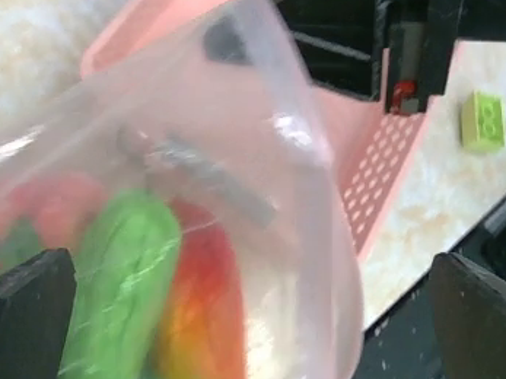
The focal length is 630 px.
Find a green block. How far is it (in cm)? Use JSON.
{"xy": [483, 136], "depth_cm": 55.6}
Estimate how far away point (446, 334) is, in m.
0.130
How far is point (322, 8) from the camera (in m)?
0.238
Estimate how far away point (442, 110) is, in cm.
57.0
